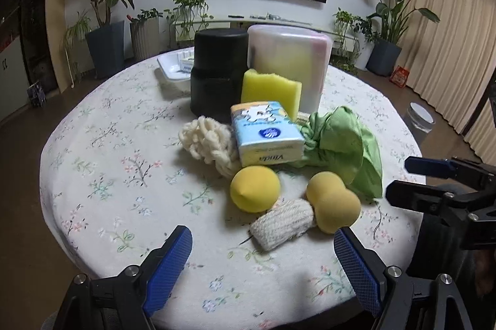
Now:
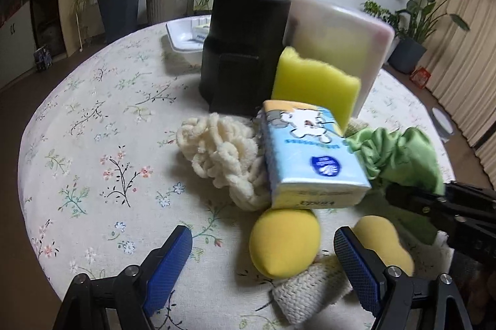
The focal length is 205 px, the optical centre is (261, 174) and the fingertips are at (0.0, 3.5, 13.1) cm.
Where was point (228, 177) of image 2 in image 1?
[213, 152]
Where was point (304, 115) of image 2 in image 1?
[257, 108]
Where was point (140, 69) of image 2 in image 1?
[142, 97]
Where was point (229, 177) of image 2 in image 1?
[214, 152]
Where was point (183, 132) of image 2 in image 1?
[183, 132]
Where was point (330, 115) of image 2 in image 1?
[276, 105]
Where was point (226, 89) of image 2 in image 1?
[210, 104]
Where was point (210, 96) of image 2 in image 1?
[199, 112]
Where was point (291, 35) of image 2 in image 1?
[252, 58]
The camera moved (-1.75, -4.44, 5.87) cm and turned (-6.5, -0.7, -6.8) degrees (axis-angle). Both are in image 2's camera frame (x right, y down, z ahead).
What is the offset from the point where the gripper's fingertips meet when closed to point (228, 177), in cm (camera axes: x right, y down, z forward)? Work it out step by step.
Same point in image 1: (213, 152)
Lens distortion: small
Without the rotation = (213, 152) rotated by (6.5, 0.7, 6.8) degrees = (219, 123)
Shift in y = 123 - 177 = -54 px
Pixels from centre = 123 - 174 = -51 px
Depth = (focal length · move down - pixels from centre · move ahead) / shift = (205 · (-4.44) - (-51) · 5.87) / (-54) = (-910.2 - (-299.37)) / (-54) = -610.83 / (-54) = 11.3 cm
Right of the camera = (x - centre x) · depth / focal length = (228 - 261) · 11.3 / 205 = -1.8 cm
Down from the camera = (y - centre y) · depth / focal length = (177 - 174) · 11.3 / 205 = 0.2 cm
From the fingertips = (right, down, depth) - fingertips = (-1.8, 0.2, 11.3) - (0.0, 3.5, 13.1) = (-1.8, -3.3, -1.8) cm
Would the fingertips close on that exact spot? no
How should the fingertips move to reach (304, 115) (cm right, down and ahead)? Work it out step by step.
Same point in image 1: (257, 108)
Lens distortion: small
Without the rotation = (257, 108) rotated by (6.5, 0.7, 6.8) degrees = (269, 81)
Shift in x = 269 - 304 = -35 px
Pixels from centre = 269 - 261 = 8 px
Depth = (focal length · move right - pixels from centre · move ahead) / shift = (205 · (-1.75) - 8 · 5.87) / (-35) = (-358.75 - 46.96) / (-35) = -405.71 / (-35) = 11.6 cm
Right of the camera ≈ 2.5 cm
Down from the camera ≈ -3.5 cm
From the fingertips = (right, down, depth) - fingertips = (2.5, -3.5, 11.6) - (0.0, 3.5, 13.1) = (2.5, -7.0, -1.5) cm
Would the fingertips close on that exact spot? no
